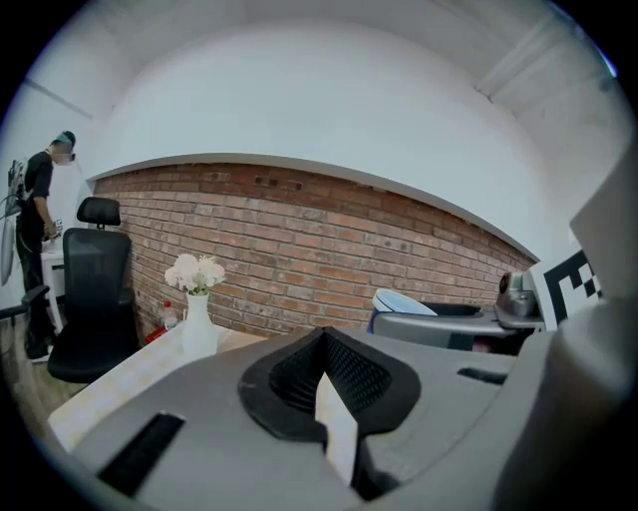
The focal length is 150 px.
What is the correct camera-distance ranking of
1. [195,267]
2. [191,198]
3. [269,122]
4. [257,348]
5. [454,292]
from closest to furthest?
[257,348] < [195,267] < [269,122] < [191,198] < [454,292]

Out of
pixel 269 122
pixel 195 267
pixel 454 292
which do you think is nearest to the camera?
pixel 195 267

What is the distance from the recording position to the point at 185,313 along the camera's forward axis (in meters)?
0.63

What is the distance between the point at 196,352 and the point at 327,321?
0.52 m

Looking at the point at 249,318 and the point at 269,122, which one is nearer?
the point at 269,122

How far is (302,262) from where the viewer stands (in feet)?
2.14

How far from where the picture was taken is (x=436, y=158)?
1.652ft

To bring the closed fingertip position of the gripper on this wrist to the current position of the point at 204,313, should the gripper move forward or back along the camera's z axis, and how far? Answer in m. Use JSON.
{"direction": "forward", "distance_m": 0.213}

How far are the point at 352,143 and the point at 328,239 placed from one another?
1.319 feet

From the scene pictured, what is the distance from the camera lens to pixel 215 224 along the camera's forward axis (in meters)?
0.63

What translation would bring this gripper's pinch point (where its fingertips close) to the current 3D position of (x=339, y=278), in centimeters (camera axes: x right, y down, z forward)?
(7.9, 5.5, 55.0)

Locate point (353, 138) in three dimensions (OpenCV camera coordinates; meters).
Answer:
(0.130, -0.452, 0.492)

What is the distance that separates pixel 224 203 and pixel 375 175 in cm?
67.4

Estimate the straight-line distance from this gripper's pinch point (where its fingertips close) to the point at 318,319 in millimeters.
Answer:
607

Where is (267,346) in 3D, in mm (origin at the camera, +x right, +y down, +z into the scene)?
(-31, 55, 79)

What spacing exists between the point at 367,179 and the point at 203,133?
0.76 metres

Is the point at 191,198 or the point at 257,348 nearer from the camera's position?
the point at 257,348

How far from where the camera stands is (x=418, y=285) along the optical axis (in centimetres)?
67.6

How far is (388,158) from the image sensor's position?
501mm

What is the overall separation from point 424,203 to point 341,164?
485 millimetres

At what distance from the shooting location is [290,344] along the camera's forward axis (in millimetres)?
83

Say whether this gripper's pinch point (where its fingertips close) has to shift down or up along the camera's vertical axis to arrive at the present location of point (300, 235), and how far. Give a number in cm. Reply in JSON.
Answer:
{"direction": "up", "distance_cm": 13.9}

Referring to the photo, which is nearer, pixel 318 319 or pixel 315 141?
pixel 315 141

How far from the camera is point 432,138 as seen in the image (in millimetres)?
494

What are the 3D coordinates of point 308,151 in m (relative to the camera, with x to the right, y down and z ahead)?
(-0.042, -0.383, 0.492)

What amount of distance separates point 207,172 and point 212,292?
24.40 inches

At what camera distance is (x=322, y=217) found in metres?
0.65
